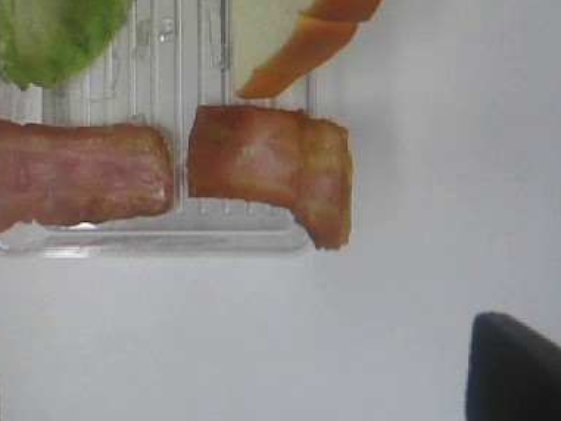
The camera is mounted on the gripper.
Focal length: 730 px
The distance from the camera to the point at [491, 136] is 0.331m.
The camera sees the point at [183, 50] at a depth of 0.333m.
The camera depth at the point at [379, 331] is 0.332m.
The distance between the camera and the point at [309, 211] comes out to 0.275m.
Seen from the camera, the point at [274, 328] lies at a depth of 0.332m.
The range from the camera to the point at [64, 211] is 0.327m.
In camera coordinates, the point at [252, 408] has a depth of 0.333m.
